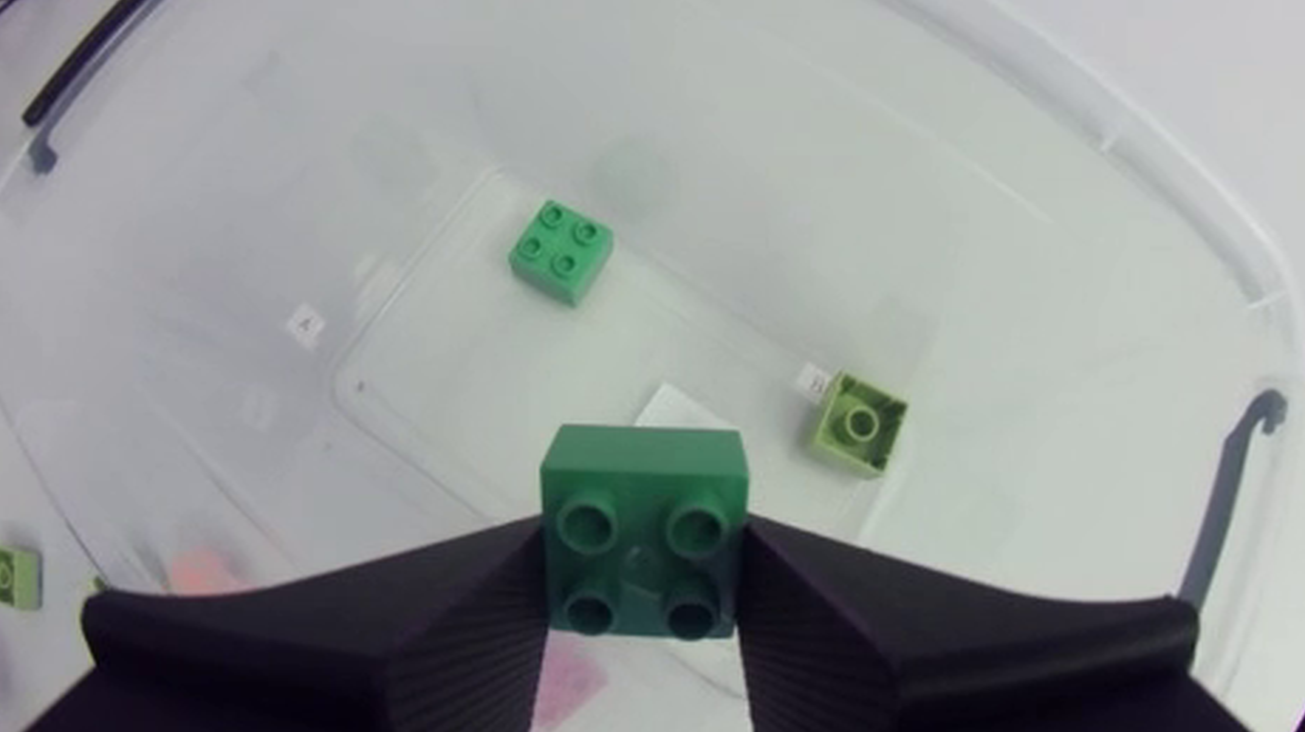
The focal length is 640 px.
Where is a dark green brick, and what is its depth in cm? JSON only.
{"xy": [651, 532], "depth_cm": 9.2}
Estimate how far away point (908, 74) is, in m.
0.34
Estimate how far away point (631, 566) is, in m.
0.09
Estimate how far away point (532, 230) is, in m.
0.26
